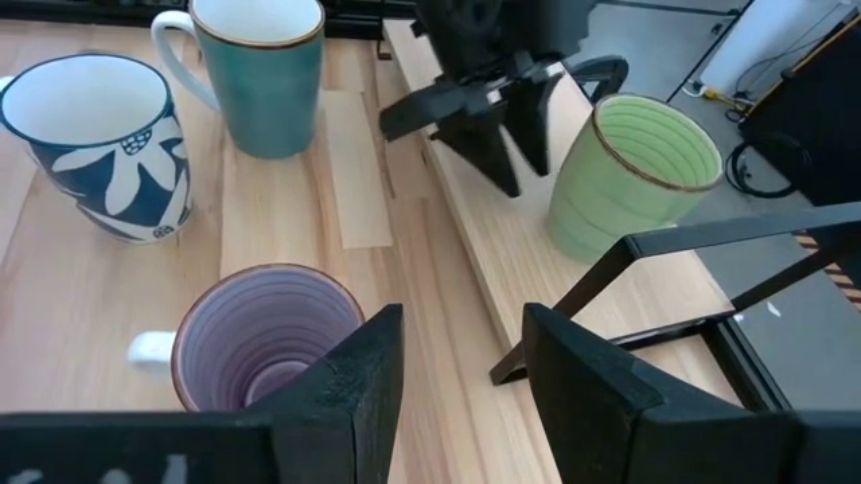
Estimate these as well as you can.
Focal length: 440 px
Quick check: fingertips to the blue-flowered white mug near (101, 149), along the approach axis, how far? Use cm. In the gripper's forward direction, the gap from the tips to the blue-flowered white mug near (101, 149) measures 14.6 centimetres.
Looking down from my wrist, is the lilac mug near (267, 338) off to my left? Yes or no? Yes.
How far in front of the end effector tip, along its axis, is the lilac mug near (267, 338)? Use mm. Ignoring sideways offset, the lilac mug near (267, 338) is ahead of the fingertips along the gripper's axis by 125 millimetres.
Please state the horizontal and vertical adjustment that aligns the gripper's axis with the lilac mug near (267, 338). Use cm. The sideways and vertical offset from the gripper's axis to the lilac mug near (267, 338) is 10.6 centimetres left and 8.6 centimetres down.
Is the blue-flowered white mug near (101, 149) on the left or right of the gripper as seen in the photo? To grasp the blue-flowered white mug near (101, 149), the jaws have to slide left.
